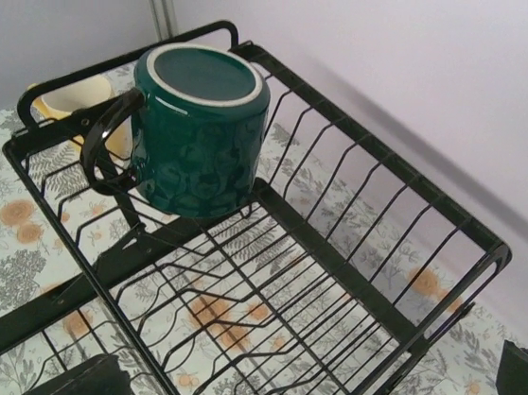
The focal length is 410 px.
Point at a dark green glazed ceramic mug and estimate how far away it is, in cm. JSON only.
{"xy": [193, 104], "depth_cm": 22.7}
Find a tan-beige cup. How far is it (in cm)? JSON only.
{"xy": [85, 94], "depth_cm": 52.2}
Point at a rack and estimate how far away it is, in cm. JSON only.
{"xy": [266, 335], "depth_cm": 45.8}
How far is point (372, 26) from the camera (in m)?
0.409
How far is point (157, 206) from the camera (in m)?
0.276
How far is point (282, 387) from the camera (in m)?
0.424
